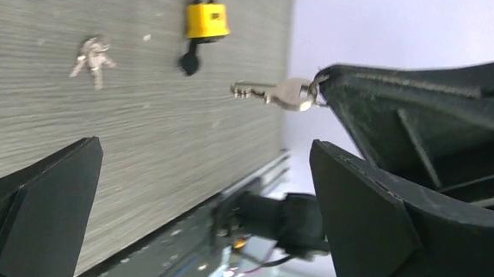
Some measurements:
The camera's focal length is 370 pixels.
**Question:** When a scanner sweeps this picture from top to bottom, does it reach the yellow padlock at <206, 31> later than the key at <293, 95>? Format: JSON
**Answer:** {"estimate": "no"}

**Question:** If the image is read out row by row starting from the top, is the key at <293, 95> reached before the yellow padlock at <206, 31>? Format: JSON
**Answer:** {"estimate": "no"}

**Question:** If a box is put right beside the key at <293, 95> on its right-hand side in the picture, is it horizontally closer to the yellow padlock at <206, 31> than the key at <293, 95> is? Format: JSON
**Answer:** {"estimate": "no"}

**Question:** If the two objects were actually the same size, which would look bigger in the image, the key at <293, 95> or the yellow padlock at <206, 31>? Format: JSON
**Answer:** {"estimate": "the key"}

**Question:** If the yellow padlock at <206, 31> were perfectly sharp in this shot, would any blur on the key at <293, 95> come from it being behind the focus or in front of the focus? Format: JSON
**Answer:** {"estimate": "in front of the focus"}

